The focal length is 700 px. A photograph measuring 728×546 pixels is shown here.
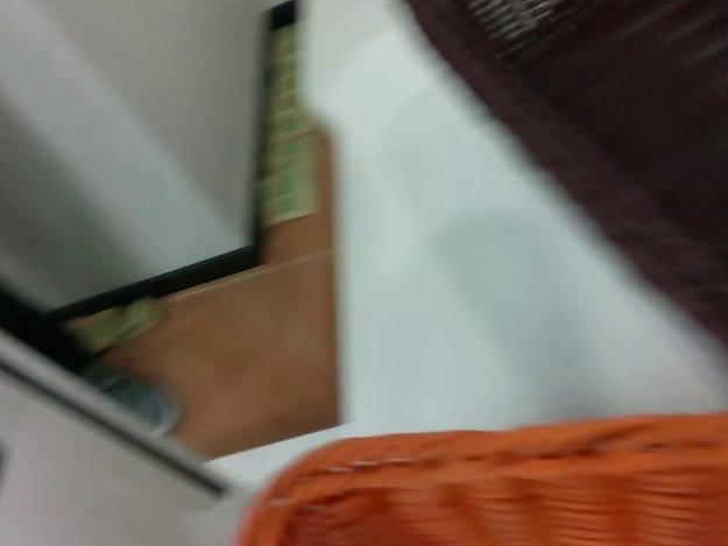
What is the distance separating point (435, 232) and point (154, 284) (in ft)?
3.392

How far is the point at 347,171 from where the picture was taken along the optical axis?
40.2 cm

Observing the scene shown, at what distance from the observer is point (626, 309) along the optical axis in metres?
0.289

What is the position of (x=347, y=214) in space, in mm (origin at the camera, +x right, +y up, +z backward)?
(-9, 32, -384)

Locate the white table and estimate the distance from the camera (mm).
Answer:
(480,286), 323 mm

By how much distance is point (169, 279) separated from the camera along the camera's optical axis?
1.289 m

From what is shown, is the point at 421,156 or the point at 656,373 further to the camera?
the point at 421,156

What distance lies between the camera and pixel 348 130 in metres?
0.420

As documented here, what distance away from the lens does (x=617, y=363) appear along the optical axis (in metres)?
0.279

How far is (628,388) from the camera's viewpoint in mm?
272

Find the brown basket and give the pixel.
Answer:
(620,135)

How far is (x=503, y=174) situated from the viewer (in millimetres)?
354

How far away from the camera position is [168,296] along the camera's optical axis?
1303 mm

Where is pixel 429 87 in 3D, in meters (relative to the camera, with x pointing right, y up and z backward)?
(0.038, 0.108, -0.413)

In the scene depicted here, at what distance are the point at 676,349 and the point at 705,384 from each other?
0.056ft

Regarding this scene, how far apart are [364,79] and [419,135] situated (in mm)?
72

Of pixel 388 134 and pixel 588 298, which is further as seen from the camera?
pixel 388 134

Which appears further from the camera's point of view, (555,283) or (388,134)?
(388,134)

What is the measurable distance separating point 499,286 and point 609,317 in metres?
0.051
